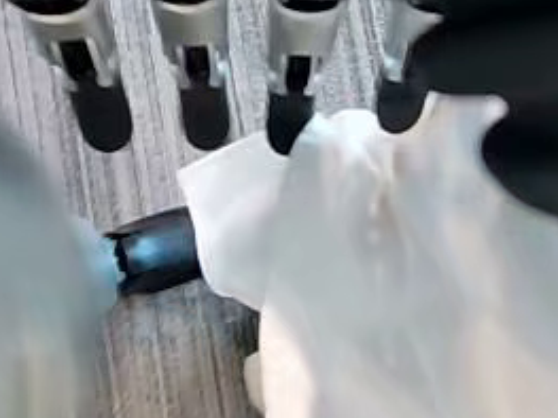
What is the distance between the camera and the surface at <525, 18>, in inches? About 2.6in.
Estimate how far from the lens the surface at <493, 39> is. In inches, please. About 2.7in.
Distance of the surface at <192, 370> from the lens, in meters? About 0.605m.
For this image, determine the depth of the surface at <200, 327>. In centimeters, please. About 61.0cm.
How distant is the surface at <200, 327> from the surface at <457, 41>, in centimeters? About 56.3cm.
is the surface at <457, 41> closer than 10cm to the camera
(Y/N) Y.
